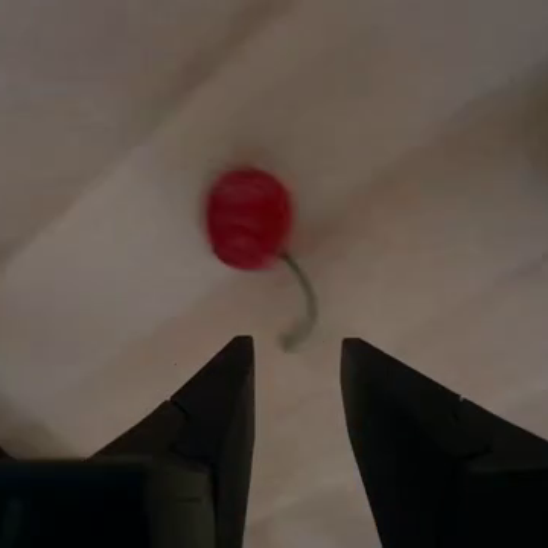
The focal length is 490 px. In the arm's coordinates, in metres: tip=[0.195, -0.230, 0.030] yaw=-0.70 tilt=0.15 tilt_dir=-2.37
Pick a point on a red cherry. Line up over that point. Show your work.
Red cherry: pixel (250, 216)
Spot straight below the gripper: (289, 274)
Error right in the image ≈ -0.012 m
Error up in the image ≈ 0.023 m
Image right, in the arm's axes = (cos(yaw), sin(yaw)) = (cos(-0.70), sin(-0.70)) = (0.765, -0.644)
Image up, in the arm's axes = (-sin(yaw), cos(yaw)) = (0.644, 0.765)
Move = error right · image right + error up · image up = -0.012 · (0.765, -0.644) + 0.023 · (0.644, 0.765) = (0.006, 0.025) m
Goal = tip + move = (0.195, -0.230) + (0.006, 0.025) = (0.201, -0.205) m
Length of the move = √(0.006² + 0.025²) = 0.026 m
Already lined up (within 0.02 m)? 0.026 ≥ 0.02, so no
